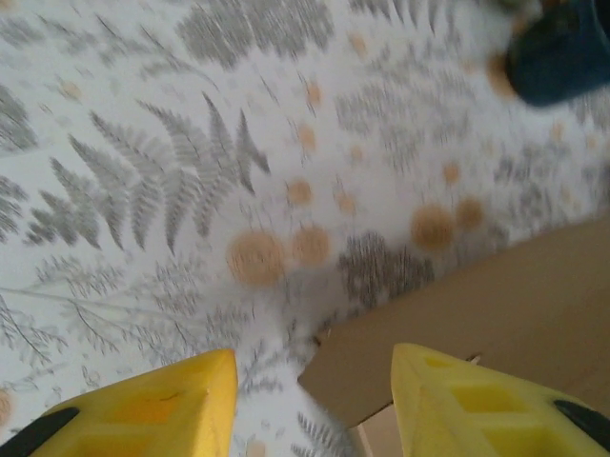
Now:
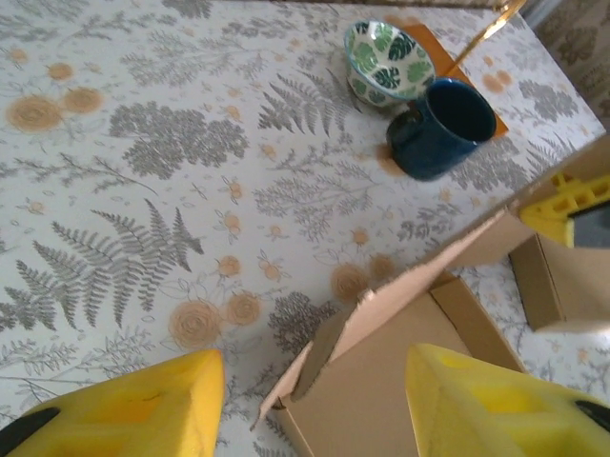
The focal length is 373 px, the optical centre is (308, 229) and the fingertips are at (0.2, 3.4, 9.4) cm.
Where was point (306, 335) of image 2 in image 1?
[376, 281]
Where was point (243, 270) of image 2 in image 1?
[314, 199]
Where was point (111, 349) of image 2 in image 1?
[163, 277]
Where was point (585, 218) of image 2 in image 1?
out of view
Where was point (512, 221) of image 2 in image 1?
out of view
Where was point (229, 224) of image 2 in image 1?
[302, 138]
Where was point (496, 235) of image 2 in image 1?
out of view
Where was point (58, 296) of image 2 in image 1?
[101, 208]
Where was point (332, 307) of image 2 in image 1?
[408, 252]
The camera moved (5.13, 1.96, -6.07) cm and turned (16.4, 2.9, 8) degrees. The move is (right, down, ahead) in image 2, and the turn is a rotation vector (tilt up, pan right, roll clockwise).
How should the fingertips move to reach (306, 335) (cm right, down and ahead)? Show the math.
In image 1: (376, 281)
Lens distortion: small
Corrected for the turn = (376, 281) rotated by (-16.4, -2.9, -8) degrees = (376, 386)
Disparity in x = 376 − 306 = 70 px
Pixels from centre = 376 − 308 = 68 px
Depth = (focal length × move right − pixels from centre × move ahead) / disparity = (373 × 5.13 − 68 × (-6.07)) / 70 = (1913.49 − (-412.76)) / 70 = 2326.25 / 70 = 33.2 cm
Right of the camera = (x − centre x) × depth / focal length = (306 − 308) × 33.2 / 373 = -0.2 cm
Down from the camera = (y − centre y) × depth / focal length = (335 − 229) × 33.2 / 373 = 9.4 cm
Offset = (right, down, depth) − fingertips = (-0.2, 9.4, 33.2) − (0.2, 3.4, 9.4) = (-0.4, 6.0, 23.8) cm
Would the fingertips close on that exact spot? no
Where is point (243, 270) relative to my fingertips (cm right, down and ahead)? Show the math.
In image 1: (314, 199)
Lens distortion: small
Corrected for the turn = (314, 199) rotated by (-16.4, -2.9, -8) degrees = (298, 307)
Disparity in x = 298 − 243 = 55 px
Pixels from centre = 298 − 308 = -10 px
Depth = (focal length × move right − pixels from centre × move ahead) / disparity = (373 × 5.13 − (-10) × (-6.07)) / 55 = (1913.49 − 60.7) / 55 = 1852.79 / 55 = 33.7 cm
Right of the camera = (x − centre x) × depth / focal length = (243 − 308) × 33.7 / 373 = -5.9 cm
Down from the camera = (y − centre y) × depth / focal length = (270 − 229) × 33.7 / 373 = 3.7 cm
Offset = (right, down, depth) − fingertips = (-5.9, 3.7, 33.7) − (0.2, 3.4, 9.4) = (-6.1, 0.3, 24.3) cm
Would the fingertips close on that exact spot? no
